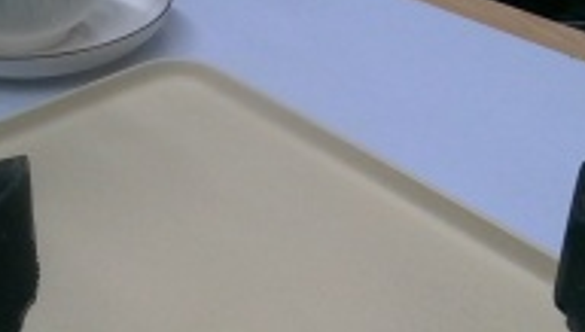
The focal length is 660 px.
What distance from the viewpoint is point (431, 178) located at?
35.3cm

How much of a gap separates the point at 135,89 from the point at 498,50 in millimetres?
257

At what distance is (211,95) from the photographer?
0.40 meters

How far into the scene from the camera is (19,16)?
15.13 inches

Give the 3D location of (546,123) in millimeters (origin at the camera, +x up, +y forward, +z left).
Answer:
(25, 407, -149)

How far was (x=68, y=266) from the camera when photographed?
278 millimetres

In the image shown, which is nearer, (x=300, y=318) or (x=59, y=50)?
(x=300, y=318)

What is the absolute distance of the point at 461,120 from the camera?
0.40 meters

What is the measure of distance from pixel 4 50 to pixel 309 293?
26.2 centimetres

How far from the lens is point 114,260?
0.28m

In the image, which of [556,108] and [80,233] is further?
[556,108]

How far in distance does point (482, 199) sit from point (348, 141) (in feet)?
0.24

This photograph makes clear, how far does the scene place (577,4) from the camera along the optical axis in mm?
1924

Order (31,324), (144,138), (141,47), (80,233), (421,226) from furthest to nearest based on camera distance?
(141,47) > (144,138) > (421,226) > (80,233) > (31,324)

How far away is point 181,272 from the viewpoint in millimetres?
282

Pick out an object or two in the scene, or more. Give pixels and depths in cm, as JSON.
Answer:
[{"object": "white saucer", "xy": [111, 19], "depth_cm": 45.7}]

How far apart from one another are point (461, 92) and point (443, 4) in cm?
17.4

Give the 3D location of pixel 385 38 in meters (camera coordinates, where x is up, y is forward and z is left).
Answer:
(0.092, 0.487, -0.066)
